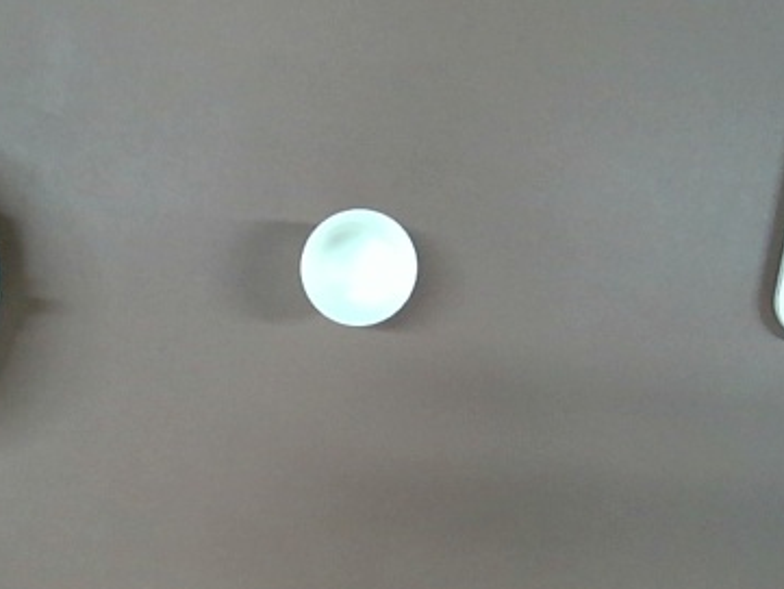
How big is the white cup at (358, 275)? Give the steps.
Real size ≈ 7.8 cm
Edges: (358, 209), (358, 324)
Size in pixels = 324 - 209 = 115 px
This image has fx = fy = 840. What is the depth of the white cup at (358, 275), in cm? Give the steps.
Depth = focal length * real size / size in pixels = 840 * 7.8 / 115 = 57.0 cm
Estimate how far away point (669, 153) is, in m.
0.632
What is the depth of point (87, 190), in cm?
63.8
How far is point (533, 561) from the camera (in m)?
0.669
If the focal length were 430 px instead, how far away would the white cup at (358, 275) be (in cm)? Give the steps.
Depth = focal length * real size / size in pixels = 430 * 7.8 / 115 = 29.2 cm
